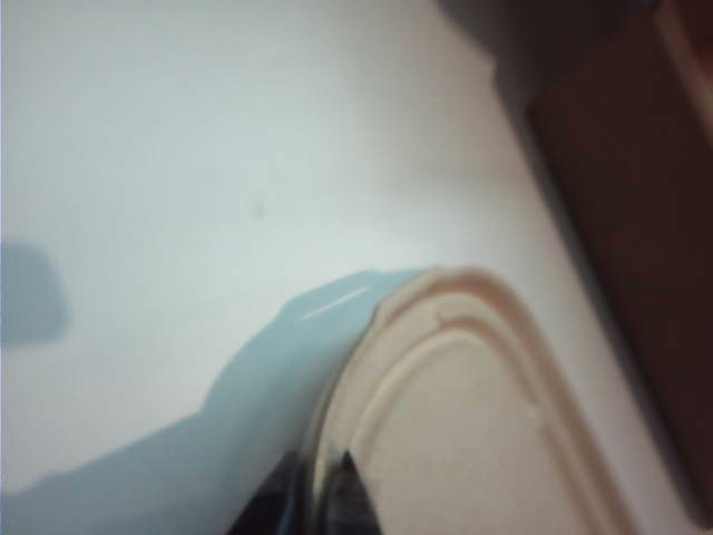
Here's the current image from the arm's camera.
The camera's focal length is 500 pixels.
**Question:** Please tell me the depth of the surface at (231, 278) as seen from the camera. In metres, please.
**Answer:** around 0.142 m

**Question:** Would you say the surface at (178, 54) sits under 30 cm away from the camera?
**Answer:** yes

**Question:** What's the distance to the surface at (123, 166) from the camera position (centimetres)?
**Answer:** around 13.4 cm

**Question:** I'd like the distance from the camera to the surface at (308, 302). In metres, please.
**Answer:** around 0.149 m

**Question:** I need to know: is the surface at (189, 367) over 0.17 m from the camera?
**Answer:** no

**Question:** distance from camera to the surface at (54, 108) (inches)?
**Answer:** around 5.1 in

